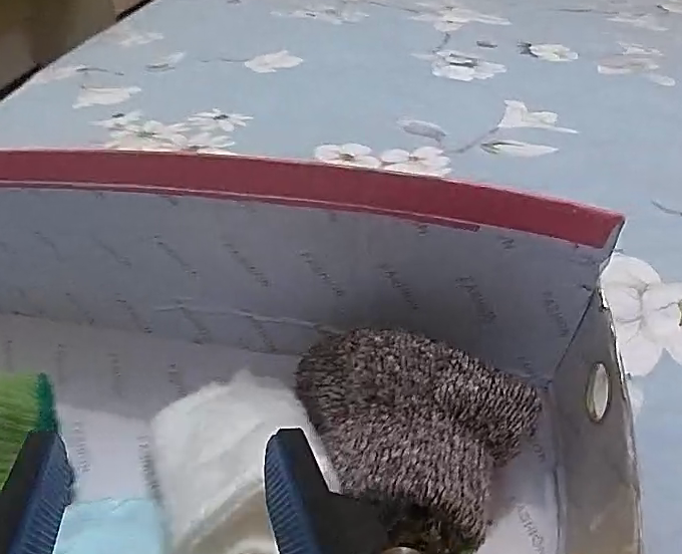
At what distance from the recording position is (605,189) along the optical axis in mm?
378

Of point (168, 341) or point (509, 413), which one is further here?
point (168, 341)

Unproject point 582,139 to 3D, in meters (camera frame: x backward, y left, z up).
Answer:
(-0.438, -0.188, 0.101)

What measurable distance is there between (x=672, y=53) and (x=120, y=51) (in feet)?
2.259

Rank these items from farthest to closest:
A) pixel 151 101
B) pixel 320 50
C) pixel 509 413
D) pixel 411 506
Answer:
1. pixel 320 50
2. pixel 151 101
3. pixel 509 413
4. pixel 411 506

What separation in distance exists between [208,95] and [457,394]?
0.397 m

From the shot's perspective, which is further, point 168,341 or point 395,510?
point 168,341

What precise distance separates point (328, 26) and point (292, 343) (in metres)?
0.541

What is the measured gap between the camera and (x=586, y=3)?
2.914ft

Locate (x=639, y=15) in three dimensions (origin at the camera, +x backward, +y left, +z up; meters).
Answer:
(-0.859, -0.513, 0.408)

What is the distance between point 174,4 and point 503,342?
83.2cm

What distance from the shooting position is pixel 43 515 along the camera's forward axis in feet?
0.295

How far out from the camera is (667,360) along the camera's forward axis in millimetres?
240

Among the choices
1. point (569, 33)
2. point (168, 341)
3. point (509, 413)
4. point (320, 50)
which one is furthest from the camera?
point (569, 33)

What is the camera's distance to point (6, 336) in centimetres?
24.4

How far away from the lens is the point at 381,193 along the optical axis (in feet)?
0.593

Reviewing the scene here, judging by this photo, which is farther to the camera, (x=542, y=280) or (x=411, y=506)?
(x=542, y=280)

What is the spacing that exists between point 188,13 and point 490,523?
0.773m

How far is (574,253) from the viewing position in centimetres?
17.7

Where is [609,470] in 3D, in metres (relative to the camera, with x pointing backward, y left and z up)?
(-0.162, -0.081, -0.053)

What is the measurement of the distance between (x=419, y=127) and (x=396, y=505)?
0.331 m

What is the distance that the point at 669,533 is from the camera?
0.181m

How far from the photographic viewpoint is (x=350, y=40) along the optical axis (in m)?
0.626
